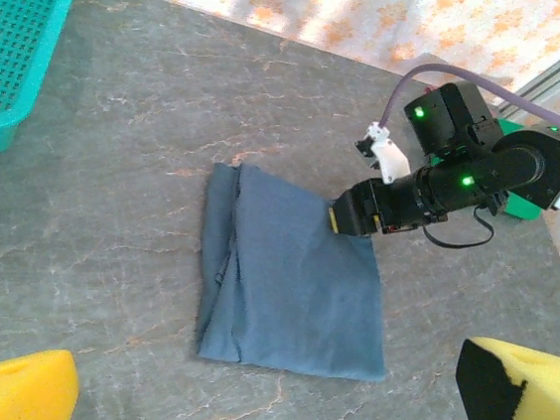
Prompt: Which has the lower depth value, point [280, 259] or point [168, 10]?
Response: point [280, 259]

Prompt: Find the depth of point [469, 221].
Response: approximately 0.688 meters

Prompt: Camera distance of point [550, 318]?
Response: approximately 0.671 meters

